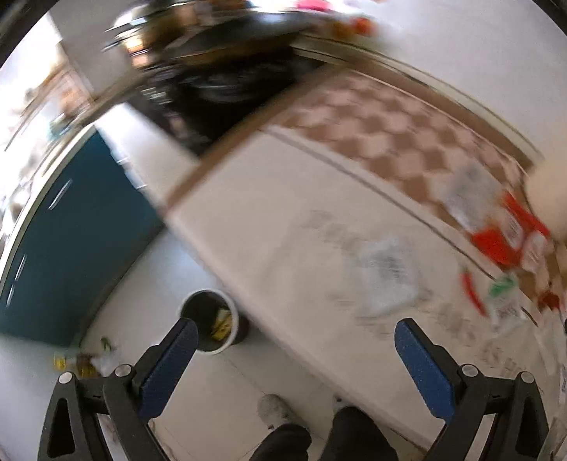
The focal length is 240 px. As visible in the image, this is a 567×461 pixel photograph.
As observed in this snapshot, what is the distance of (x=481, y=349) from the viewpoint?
187 mm

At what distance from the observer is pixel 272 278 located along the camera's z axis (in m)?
0.27

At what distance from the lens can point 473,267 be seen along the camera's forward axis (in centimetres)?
23.4

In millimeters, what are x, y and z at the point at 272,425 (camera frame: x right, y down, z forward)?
(-52, 755, 696)

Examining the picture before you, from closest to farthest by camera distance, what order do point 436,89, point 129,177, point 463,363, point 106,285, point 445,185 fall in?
point 463,363
point 445,185
point 436,89
point 129,177
point 106,285

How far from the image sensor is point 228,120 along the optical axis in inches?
15.93

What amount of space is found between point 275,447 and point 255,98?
0.90 meters

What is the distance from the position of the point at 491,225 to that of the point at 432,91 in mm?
319

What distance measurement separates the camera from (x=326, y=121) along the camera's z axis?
1.219 ft

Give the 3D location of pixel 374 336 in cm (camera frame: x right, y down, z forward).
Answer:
(9.7, 11.2, 22.2)

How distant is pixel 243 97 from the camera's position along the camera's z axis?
0.43 meters

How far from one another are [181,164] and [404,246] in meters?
0.37

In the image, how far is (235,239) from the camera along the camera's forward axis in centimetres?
29.5

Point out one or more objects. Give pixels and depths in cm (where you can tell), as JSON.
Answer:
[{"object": "green-and-white wrapper", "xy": [502, 293]}, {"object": "clear plastic wrapper", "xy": [387, 276]}, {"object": "grey trash bin", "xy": [211, 323], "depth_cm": 91.4}, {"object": "table", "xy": [293, 235], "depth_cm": 28.7}, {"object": "white roll", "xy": [562, 196]}]

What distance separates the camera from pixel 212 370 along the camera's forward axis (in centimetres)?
89.1

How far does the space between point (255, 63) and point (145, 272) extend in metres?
1.20

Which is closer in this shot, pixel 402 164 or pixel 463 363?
pixel 463 363
